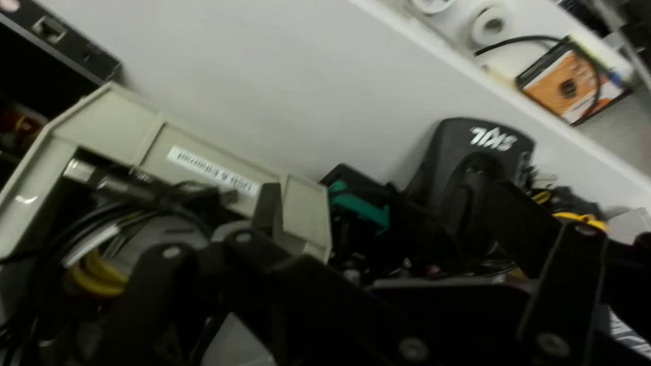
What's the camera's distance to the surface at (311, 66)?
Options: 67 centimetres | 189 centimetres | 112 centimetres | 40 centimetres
40 centimetres
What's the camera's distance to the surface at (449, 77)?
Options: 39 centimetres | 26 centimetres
39 centimetres
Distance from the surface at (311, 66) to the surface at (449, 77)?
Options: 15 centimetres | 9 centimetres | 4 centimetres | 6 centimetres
15 centimetres
